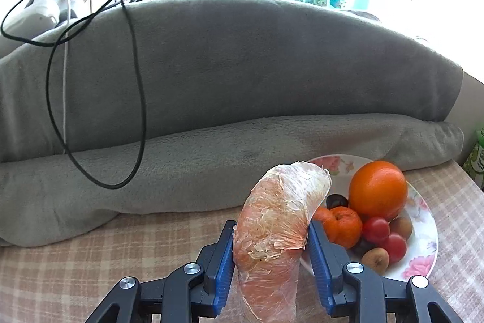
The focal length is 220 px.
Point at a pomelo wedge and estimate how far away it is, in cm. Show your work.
Location: (278, 236)
Endpoints: (234, 231), (303, 250)
Apparent size = sqrt((303 - 234)^2 + (250 - 231)^2) = 72 px
Real size: about 3.4 cm
Distance from the camera = focal length * real size / apparent size = 220 * 3.4 / 72 = 10.4 cm
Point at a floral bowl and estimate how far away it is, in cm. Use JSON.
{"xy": [426, 254], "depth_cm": 17.3}
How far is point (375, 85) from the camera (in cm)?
25.3
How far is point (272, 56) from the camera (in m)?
0.192
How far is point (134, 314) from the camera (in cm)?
5.0
